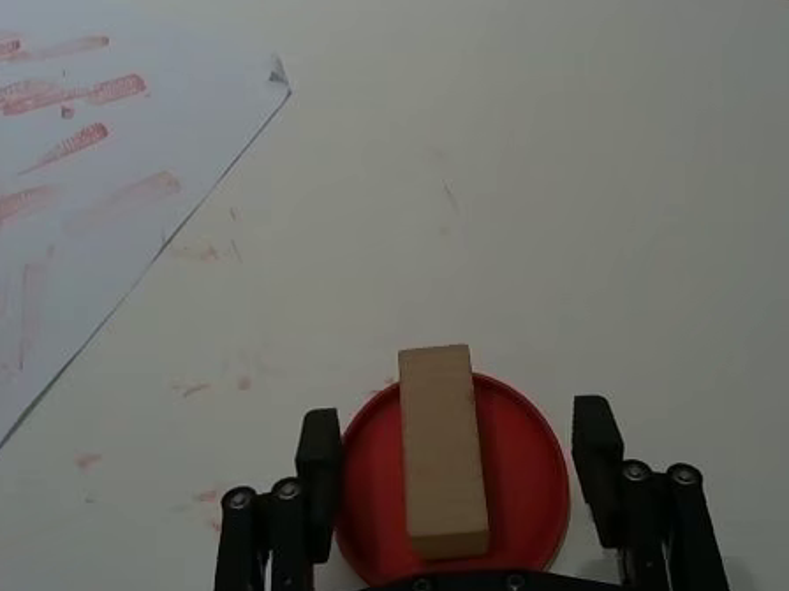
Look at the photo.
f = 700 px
- the stamp length estimate: 5.3 centimeters
- the stamp z-depth: 17.2 centimeters
- the stamp measured width: 1.9 centimeters
